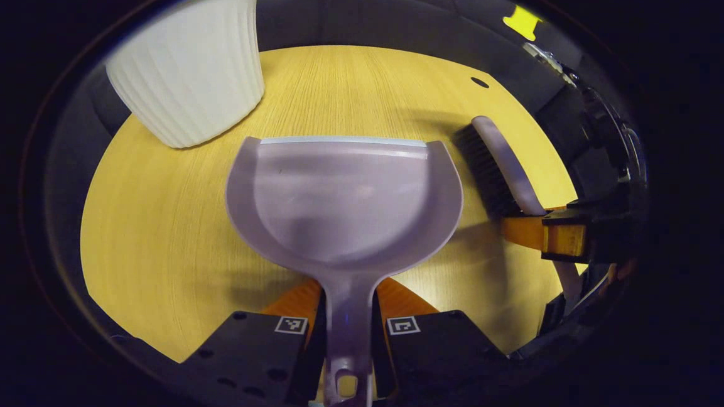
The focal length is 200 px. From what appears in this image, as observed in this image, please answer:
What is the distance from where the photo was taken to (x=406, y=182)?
16.3cm

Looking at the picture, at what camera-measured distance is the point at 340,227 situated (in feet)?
0.483

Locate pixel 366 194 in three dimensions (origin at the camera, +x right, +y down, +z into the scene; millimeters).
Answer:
(4, -8, 157)

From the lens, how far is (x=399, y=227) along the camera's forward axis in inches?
5.96

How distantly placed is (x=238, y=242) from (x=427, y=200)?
6.17 inches

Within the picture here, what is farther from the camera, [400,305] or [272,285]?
[272,285]

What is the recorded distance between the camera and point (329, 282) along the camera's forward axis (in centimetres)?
10.8

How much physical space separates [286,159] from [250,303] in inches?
5.33

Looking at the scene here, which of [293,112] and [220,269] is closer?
[220,269]

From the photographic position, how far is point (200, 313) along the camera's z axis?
104 mm

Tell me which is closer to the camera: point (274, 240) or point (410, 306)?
point (410, 306)

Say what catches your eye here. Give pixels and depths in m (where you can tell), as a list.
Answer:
- grey dustpan [341, 199]: 0.154 m
- yellow counter [153, 237]
- broom [502, 168]
- white ribbed bin [191, 67]

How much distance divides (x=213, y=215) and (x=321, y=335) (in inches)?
5.42

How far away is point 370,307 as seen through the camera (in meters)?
0.101

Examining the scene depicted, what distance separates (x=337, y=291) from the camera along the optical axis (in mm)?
106

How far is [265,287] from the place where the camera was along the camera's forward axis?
0.408 ft

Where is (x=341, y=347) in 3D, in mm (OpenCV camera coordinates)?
(-10, 93, 86)

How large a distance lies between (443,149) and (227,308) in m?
0.239
